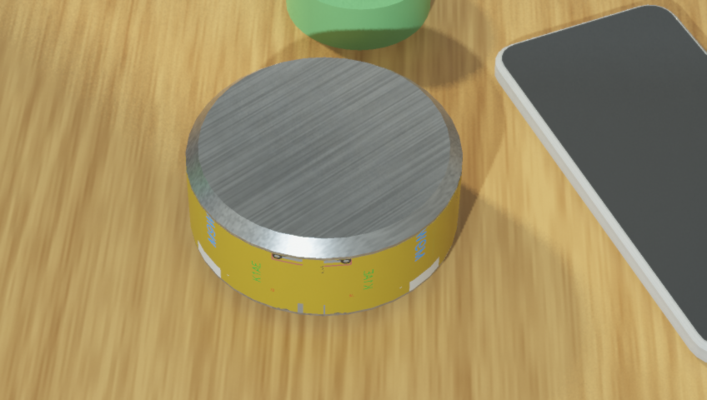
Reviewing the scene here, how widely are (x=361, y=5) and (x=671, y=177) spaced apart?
0.401 ft

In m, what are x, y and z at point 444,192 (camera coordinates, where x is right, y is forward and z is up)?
(0.027, 0.523, 0.002)

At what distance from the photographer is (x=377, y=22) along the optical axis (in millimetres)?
604

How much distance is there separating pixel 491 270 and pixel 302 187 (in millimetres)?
69

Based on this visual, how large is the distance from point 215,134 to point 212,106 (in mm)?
12

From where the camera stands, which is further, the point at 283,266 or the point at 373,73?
the point at 373,73

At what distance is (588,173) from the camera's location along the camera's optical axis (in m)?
0.563

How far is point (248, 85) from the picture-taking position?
550 mm

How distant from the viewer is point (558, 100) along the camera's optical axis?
0.586 m

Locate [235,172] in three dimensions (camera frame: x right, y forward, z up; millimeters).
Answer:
(-35, 525, 8)

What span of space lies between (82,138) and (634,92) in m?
0.186

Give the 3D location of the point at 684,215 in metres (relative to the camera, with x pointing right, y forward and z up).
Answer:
(0.104, 0.552, -0.005)

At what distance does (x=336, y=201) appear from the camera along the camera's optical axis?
51.7cm

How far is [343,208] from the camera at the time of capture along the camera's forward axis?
0.516 m

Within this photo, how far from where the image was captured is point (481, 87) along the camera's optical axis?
1.973 ft

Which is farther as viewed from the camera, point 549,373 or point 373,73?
point 373,73

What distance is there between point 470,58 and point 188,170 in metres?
0.128

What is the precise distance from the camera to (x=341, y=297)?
0.522 metres

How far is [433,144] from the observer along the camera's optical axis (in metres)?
0.534

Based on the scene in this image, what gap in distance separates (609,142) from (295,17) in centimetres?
12.3
